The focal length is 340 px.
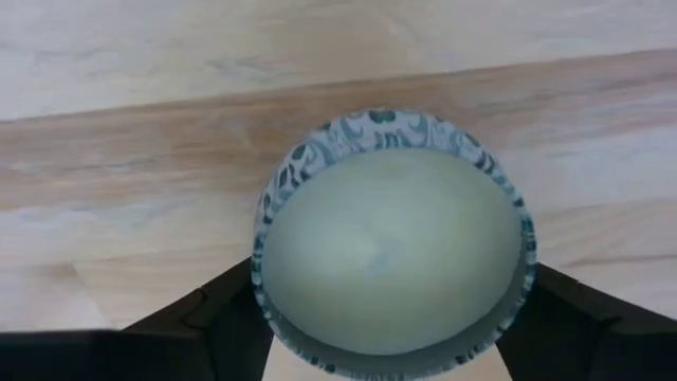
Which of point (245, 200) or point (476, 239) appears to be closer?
point (476, 239)

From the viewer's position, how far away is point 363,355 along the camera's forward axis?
0.09 m

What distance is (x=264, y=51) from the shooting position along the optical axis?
0.09 metres

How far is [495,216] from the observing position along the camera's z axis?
77mm

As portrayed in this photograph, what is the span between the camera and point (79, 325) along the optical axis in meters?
0.13

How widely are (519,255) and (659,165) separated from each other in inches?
2.52

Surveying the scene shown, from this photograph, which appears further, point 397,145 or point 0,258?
point 0,258

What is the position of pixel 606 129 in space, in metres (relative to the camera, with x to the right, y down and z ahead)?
(0.076, -0.018, 0.097)

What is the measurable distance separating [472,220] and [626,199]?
0.07m

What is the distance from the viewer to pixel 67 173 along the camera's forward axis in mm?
99

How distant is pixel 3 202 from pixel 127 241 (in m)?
0.04

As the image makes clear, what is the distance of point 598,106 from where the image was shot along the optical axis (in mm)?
94

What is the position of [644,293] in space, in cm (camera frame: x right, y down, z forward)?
(11.6, 3.8, 13.0)

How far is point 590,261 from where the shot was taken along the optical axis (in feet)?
0.40

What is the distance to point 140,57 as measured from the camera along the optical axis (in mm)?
85

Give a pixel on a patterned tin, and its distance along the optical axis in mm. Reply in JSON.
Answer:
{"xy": [391, 249], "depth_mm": 83}

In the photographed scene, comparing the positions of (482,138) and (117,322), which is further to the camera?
(117,322)

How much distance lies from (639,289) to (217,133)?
0.16 meters
